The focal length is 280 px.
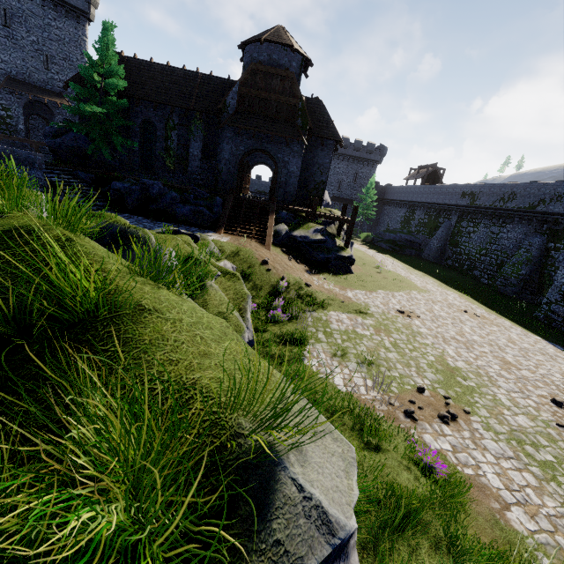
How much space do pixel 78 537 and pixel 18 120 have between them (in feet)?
146

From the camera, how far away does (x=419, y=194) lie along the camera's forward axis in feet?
149

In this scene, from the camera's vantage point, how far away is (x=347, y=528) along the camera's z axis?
1824 mm

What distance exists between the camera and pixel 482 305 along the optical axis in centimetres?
2027

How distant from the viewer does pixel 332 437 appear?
2.64 meters

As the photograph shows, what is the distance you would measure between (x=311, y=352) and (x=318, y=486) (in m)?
7.81

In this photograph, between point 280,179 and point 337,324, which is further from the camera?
point 280,179

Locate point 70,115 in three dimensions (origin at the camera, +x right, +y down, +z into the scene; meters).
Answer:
(-25.18, -19.84, 33.50)

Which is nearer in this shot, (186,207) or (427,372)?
(427,372)

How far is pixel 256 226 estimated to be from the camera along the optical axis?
62.4ft

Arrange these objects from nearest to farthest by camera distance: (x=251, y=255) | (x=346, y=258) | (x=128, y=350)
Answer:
(x=128, y=350) → (x=251, y=255) → (x=346, y=258)

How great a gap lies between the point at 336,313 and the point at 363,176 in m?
50.0

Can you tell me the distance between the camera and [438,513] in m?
4.71

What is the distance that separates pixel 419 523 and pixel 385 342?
7706 millimetres

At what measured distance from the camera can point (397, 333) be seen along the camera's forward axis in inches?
494

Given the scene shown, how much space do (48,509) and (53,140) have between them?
85.5ft

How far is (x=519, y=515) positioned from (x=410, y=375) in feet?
14.0

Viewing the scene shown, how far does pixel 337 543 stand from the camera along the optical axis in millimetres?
1765

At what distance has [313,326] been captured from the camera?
11.7 meters

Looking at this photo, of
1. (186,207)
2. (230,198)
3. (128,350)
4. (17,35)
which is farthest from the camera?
(17,35)

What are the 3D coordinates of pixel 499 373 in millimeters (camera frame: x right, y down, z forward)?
(8257, 3467, 10719)

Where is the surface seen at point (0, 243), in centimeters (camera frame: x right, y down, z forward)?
(-325, -44, 325)

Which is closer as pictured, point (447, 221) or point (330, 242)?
point (330, 242)
